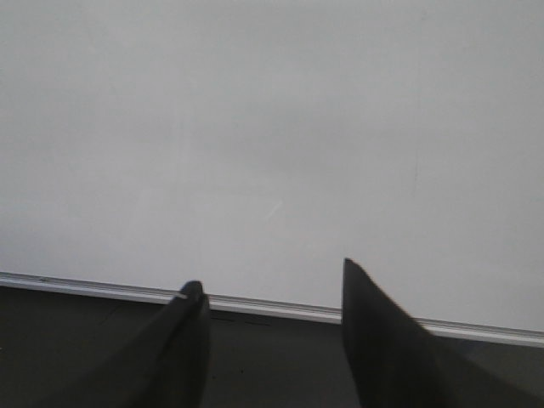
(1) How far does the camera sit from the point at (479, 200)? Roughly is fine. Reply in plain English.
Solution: Its depth is about 34 cm.
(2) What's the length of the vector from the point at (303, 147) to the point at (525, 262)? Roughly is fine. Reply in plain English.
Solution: I get 21 cm.
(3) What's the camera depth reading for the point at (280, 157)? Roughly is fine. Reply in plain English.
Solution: Around 34 cm.
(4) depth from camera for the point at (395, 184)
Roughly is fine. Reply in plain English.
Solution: I'd estimate 34 cm.
